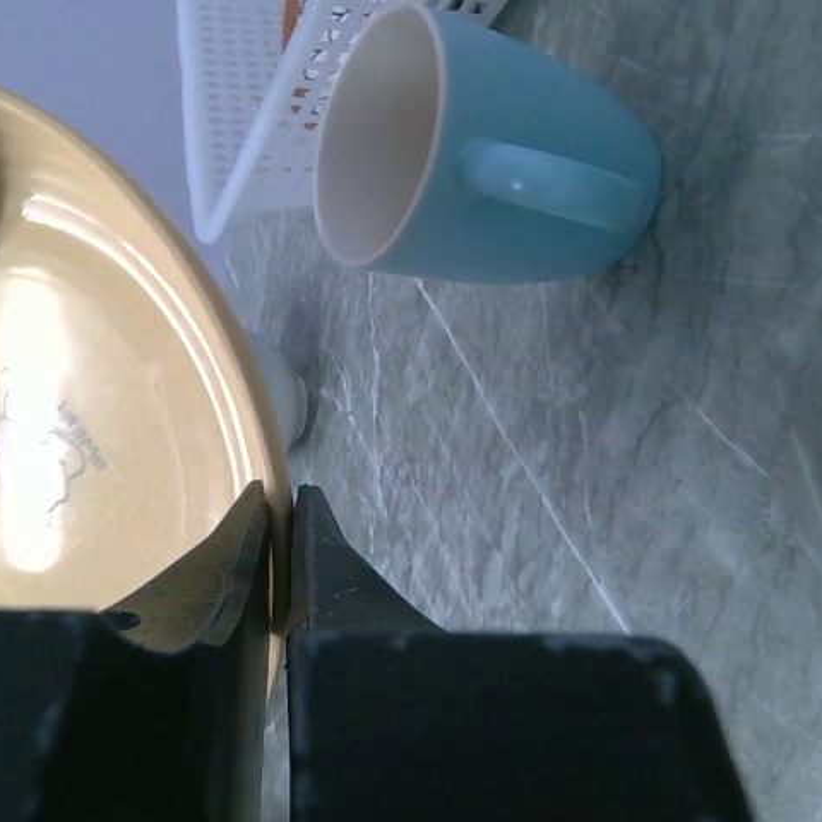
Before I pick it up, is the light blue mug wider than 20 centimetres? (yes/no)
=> no
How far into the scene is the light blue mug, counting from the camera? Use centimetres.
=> 17.6 centimetres
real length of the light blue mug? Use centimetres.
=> 12.0 centimetres
